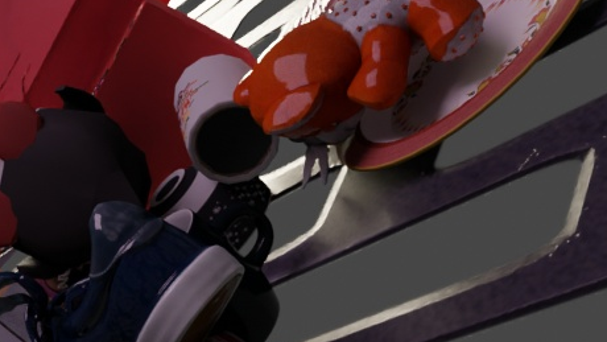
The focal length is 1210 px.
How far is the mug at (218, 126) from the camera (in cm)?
99.4
